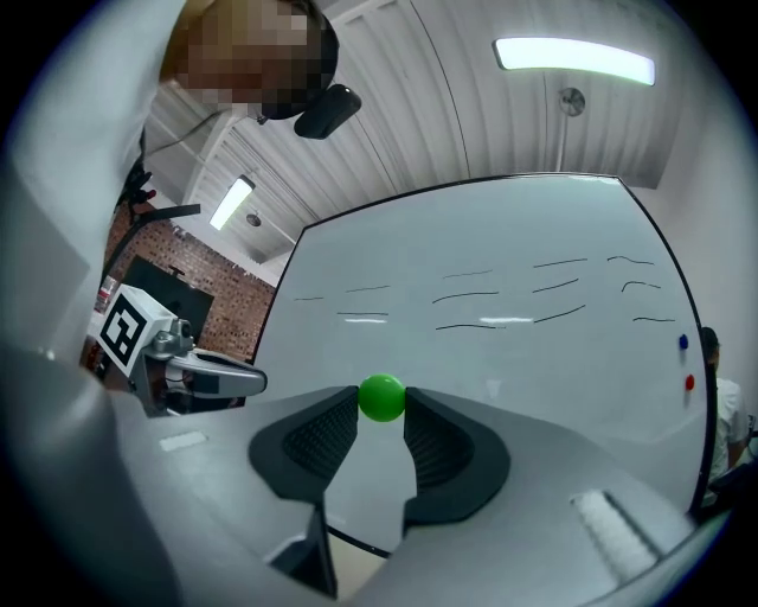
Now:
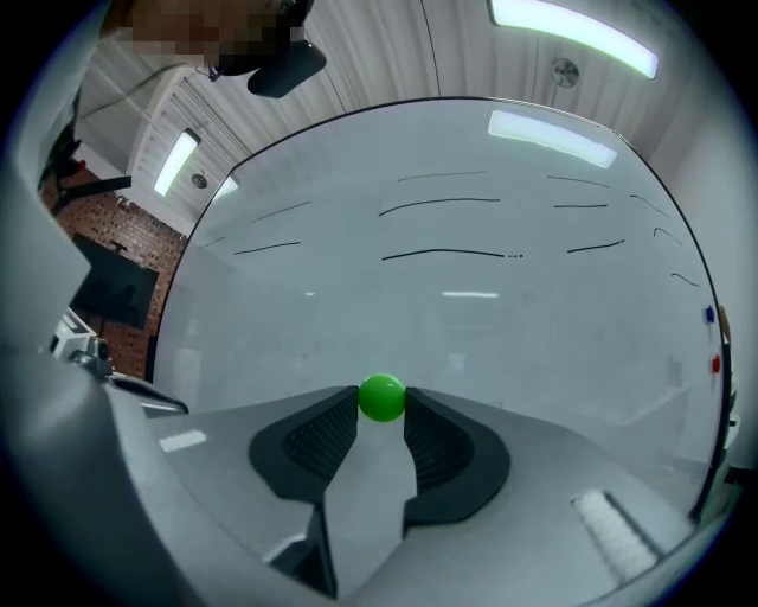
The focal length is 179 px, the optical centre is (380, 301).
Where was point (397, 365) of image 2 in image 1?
[442, 379]
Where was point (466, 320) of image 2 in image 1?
[471, 360]
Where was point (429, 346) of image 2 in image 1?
[455, 371]
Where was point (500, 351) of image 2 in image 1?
[486, 373]
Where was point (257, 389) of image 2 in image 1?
hidden
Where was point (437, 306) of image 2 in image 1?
[459, 353]
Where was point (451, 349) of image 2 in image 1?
[465, 372]
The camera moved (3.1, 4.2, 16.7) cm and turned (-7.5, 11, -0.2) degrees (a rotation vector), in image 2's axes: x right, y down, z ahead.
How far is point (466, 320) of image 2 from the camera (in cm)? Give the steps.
Match in image 1: (471, 360)
Lens distortion: too large to triangulate
Depth by eye ≈ 10.8 cm
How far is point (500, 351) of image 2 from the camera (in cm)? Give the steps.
Match in image 1: (486, 373)
Lens distortion: too large to triangulate
Depth by eye ≈ 9.7 cm
